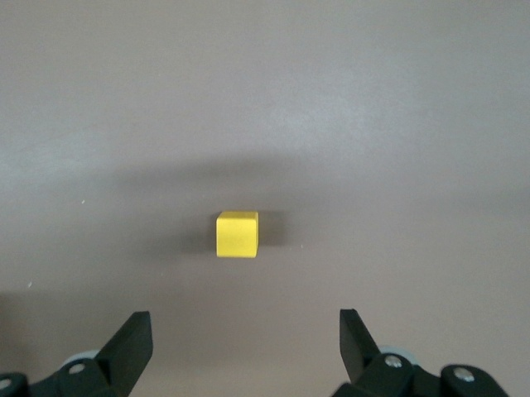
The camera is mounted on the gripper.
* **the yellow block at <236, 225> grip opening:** 5.2 centimeters
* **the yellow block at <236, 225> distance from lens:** 39.8 centimeters
